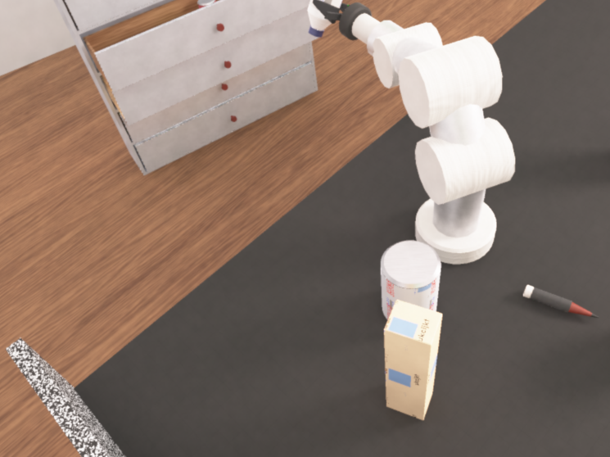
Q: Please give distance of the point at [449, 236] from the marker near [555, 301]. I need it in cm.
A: 16.4 cm.
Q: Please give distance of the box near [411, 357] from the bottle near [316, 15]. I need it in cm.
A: 76.5 cm.
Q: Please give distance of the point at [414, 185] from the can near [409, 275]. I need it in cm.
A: 27.9 cm.
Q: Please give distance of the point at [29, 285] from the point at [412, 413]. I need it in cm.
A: 185.1 cm.
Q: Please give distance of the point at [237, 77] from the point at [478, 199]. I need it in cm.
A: 178.3 cm.
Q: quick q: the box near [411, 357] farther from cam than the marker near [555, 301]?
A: Nope.
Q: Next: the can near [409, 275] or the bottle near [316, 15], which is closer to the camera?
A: The can.
